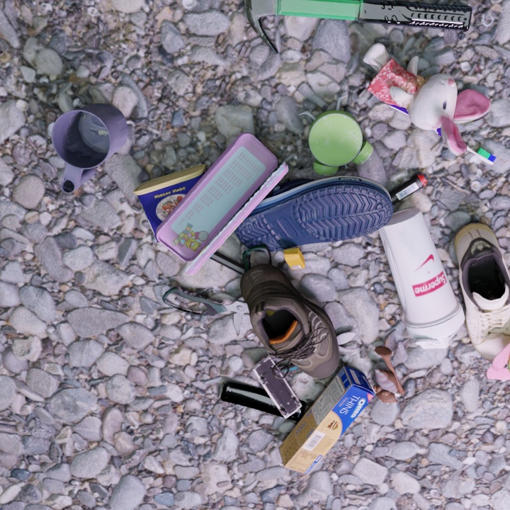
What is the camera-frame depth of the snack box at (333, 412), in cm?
113.1
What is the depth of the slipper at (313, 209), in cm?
98.6
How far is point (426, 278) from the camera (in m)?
0.97
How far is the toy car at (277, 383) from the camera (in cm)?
112.7
